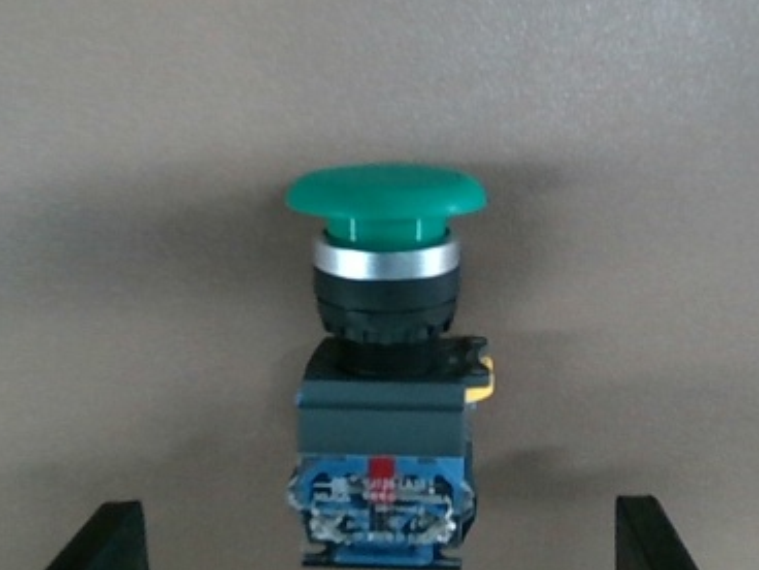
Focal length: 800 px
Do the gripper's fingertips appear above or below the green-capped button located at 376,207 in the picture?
Below.

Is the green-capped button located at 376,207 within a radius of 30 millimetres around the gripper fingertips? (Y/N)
N.

